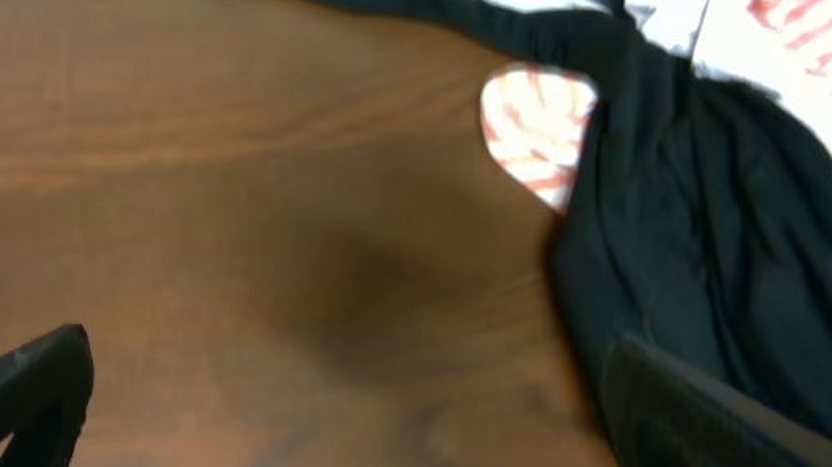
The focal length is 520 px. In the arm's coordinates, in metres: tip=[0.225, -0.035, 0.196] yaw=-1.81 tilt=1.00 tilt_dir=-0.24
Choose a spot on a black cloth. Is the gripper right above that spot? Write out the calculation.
Black cloth: pixel (710, 251)
Spot straight below the gripper: (344, 461)
Offset right in the picture ≈ 0.225 m
Offset up in the picture ≈ 0.116 m
Picture right, in the arm's axes = (cos(yaw), sin(yaw)) = (cos(-1.81), sin(-1.81)) = (-0.237, -0.972)
Picture up, in the arm's axes = (-sin(yaw), cos(yaw)) = (0.972, -0.237)
Move = offset right × picture right + offset up × picture up = 0.225 × (-0.237, -0.972) + 0.116 × (0.972, -0.237) = (0.059, -0.246) m
Goal = tip + move = (0.225, -0.035) + (0.059, -0.246) = (0.284, -0.281) m
Distance to move = √(0.059² + (-0.246)²) = 0.253 m
Lined up (within 0.02 m)? 0.253 ≥ 0.02, so no
